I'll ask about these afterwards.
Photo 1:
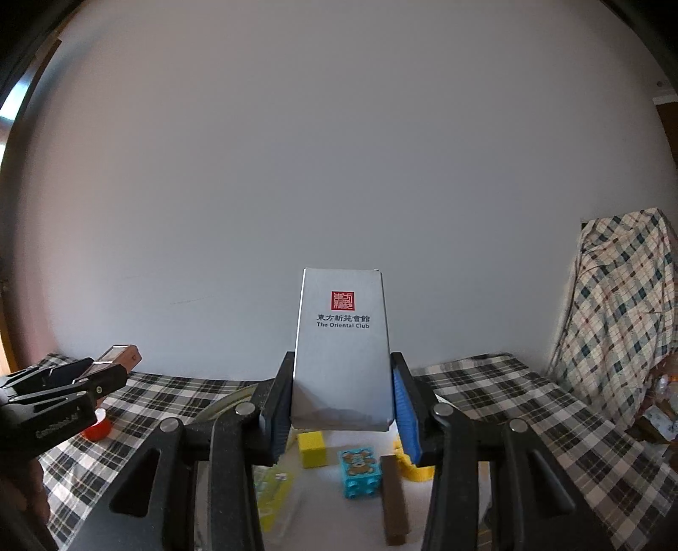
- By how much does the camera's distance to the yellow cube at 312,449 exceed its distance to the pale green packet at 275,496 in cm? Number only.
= 6.0
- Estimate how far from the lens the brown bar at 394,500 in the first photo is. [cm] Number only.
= 15.3
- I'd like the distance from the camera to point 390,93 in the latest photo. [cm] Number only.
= 33.6
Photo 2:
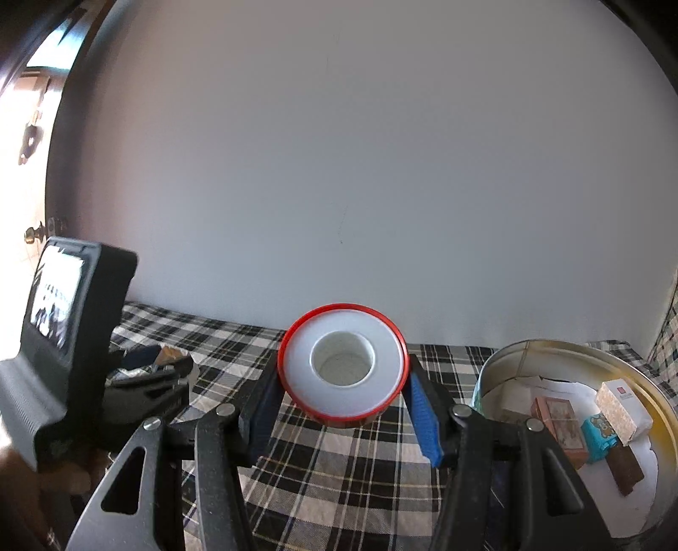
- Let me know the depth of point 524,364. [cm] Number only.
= 23.9
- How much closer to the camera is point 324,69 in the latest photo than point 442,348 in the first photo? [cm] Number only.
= 16.8
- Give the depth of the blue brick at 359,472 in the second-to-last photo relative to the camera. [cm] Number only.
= 18.1
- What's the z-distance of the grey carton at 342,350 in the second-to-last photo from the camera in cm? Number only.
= 10.9
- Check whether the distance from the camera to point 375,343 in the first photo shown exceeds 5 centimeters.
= Yes
